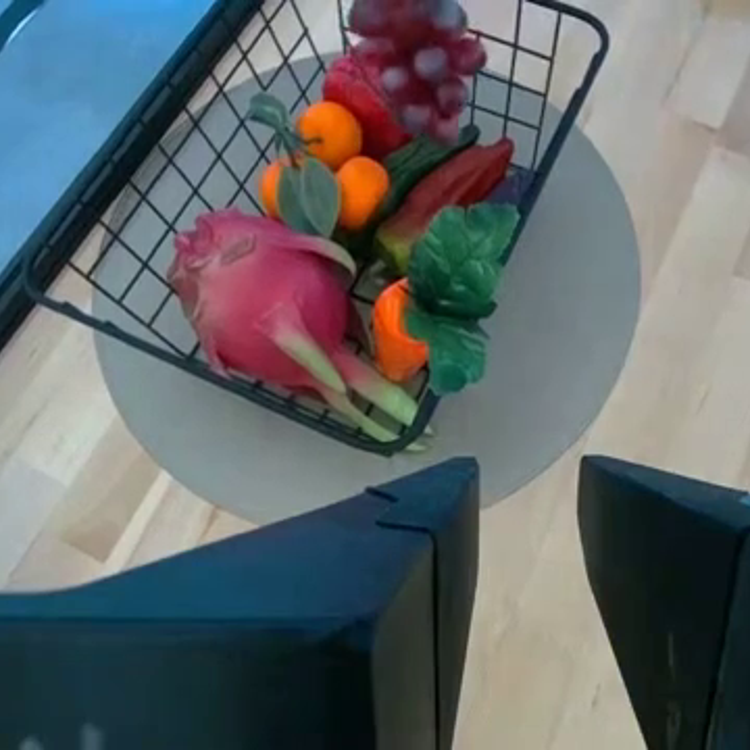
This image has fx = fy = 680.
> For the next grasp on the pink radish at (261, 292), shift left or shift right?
left
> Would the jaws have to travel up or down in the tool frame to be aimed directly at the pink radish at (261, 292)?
down
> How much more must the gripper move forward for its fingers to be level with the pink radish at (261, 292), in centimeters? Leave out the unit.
26.2
